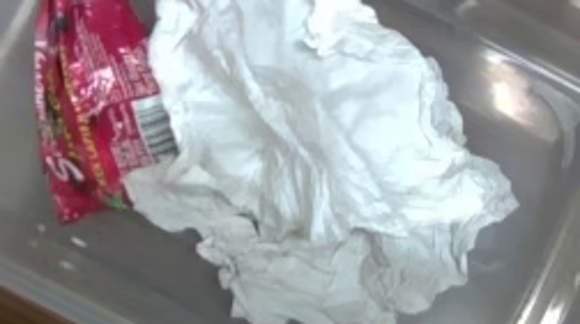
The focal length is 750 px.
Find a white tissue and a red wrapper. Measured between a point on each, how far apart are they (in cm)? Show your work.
White tissue: at (325, 180), depth ≈ 28.7 cm
Red wrapper: at (100, 106), depth ≈ 29.7 cm
Offset in the image plane ≈ 9.5 cm
Depth offset = 29.7 - 28.7 = 1.0 cm
Distance = √(offset in the image plane² + depth offset²) = √(9.5² + 1.0²) = 9.6 cm
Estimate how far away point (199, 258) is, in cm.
31.5
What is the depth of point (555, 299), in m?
0.319
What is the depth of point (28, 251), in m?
0.316
